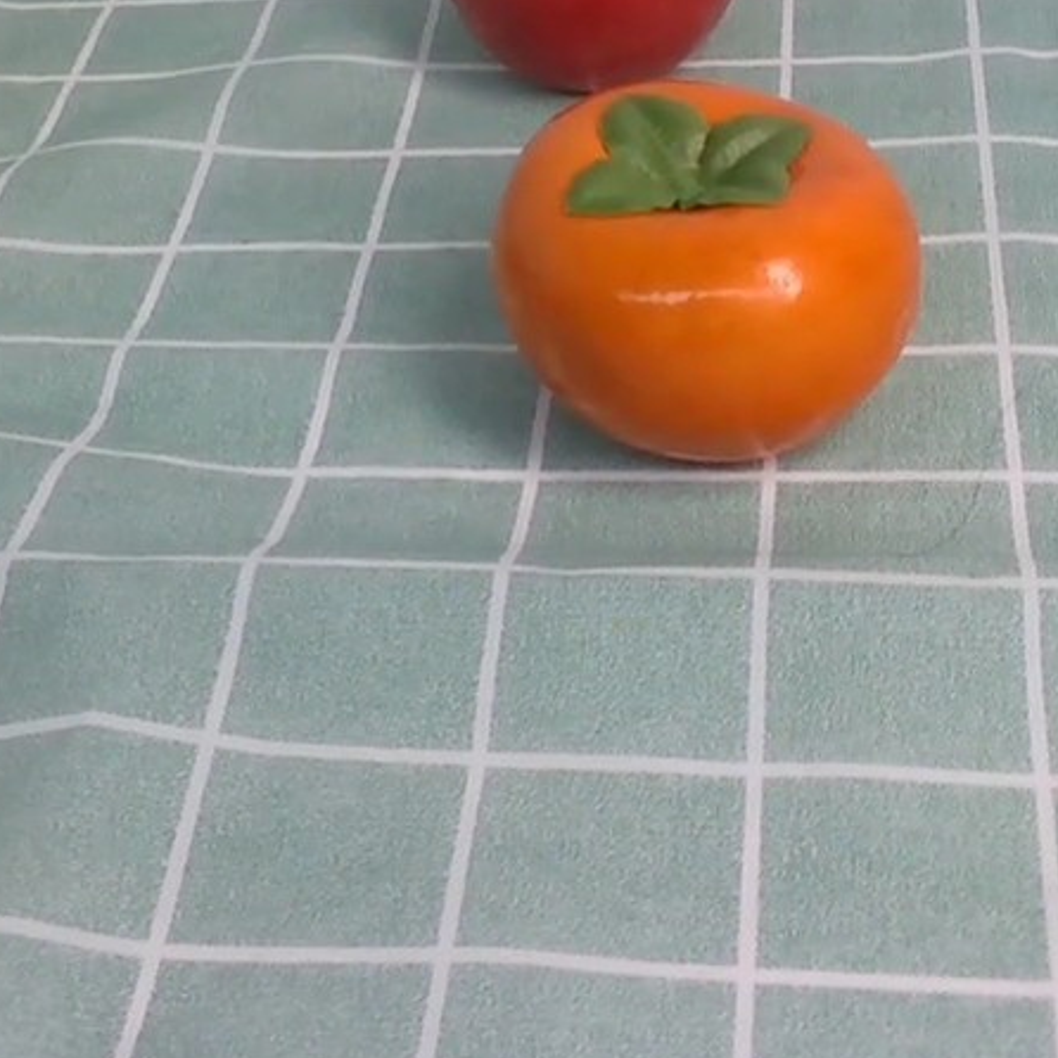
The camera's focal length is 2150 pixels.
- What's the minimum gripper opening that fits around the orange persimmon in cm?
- 8.3 cm
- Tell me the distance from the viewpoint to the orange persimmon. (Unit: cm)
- 39.9 cm
